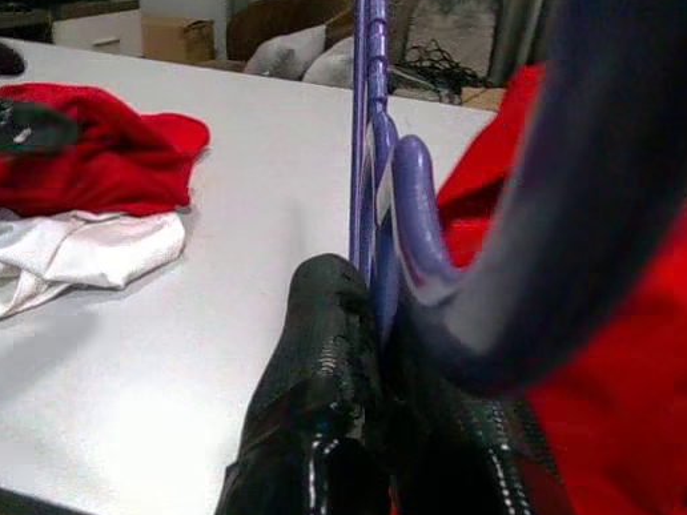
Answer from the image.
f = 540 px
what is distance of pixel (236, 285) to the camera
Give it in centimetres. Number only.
30.4
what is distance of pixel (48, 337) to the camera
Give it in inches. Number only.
10.1
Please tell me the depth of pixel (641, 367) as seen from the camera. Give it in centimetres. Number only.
15.4
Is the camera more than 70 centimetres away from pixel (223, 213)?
no
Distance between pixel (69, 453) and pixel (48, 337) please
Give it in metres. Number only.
0.073
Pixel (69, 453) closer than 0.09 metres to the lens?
no
